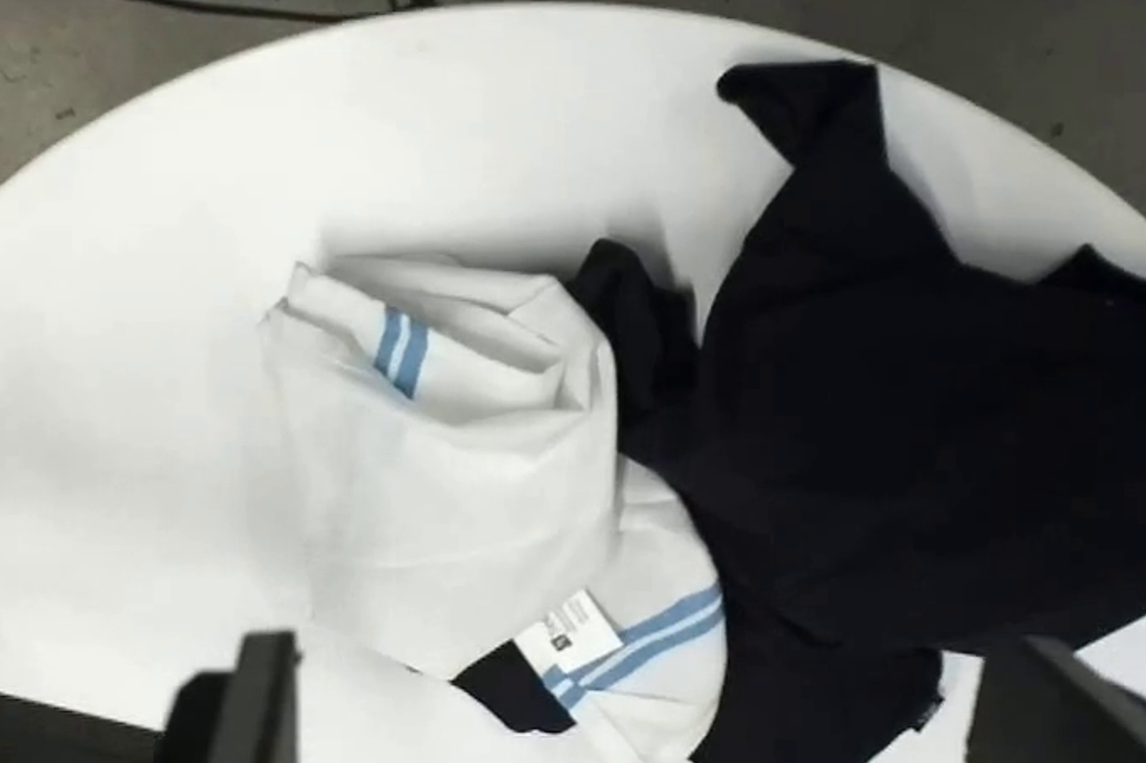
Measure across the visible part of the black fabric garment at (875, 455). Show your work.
Real size ≈ 27.8 cm
Edge pixels: (599, 246), (1107, 631)
Size in pixels = √((1107 − 599)² + (631 − 246)²) = 637 px
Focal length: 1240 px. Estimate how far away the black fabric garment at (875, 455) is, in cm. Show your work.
Depth = focal length × real size / size in pixels = 1240 × 27.8 / 637 = 54.1 cm
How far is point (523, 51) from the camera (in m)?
0.579
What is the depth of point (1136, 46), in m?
1.153
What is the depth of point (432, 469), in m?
0.587
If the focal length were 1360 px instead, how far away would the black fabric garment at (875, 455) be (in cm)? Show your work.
Depth = focal length × real size / size in pixels = 1360 × 27.8 / 637 = 59.4 cm
